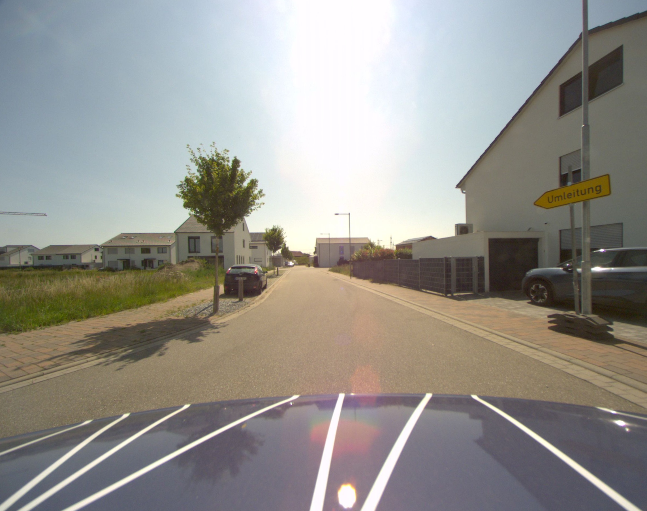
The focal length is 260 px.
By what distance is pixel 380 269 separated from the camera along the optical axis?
1735 cm

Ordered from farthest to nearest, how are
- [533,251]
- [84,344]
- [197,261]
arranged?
[197,261] → [533,251] → [84,344]

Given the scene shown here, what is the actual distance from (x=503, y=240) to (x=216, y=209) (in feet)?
34.5

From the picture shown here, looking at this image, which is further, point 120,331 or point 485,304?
point 485,304

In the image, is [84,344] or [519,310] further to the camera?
[519,310]

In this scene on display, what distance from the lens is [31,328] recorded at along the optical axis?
22.6 ft

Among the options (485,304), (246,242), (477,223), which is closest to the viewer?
(485,304)

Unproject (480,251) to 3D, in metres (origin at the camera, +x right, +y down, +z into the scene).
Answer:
(6.22, -0.14, 9.73)

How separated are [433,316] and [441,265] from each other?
3.34m

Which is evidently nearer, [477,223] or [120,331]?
[120,331]

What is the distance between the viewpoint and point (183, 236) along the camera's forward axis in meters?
38.4

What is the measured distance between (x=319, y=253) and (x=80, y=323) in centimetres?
5983

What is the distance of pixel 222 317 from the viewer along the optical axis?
323 inches

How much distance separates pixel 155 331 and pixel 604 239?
14051 millimetres

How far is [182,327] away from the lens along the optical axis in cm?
724

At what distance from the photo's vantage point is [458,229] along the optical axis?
13.5m

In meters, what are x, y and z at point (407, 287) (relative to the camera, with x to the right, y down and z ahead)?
(4.31, 1.64, 12.74)

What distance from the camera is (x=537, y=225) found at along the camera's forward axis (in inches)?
408

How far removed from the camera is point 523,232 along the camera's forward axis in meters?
11.0

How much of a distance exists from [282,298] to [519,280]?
10400 mm

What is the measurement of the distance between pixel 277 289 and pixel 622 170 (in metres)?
15.7

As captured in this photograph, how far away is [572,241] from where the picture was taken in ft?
29.6

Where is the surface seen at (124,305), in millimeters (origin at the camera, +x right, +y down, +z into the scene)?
(-6739, 1720, 9298)
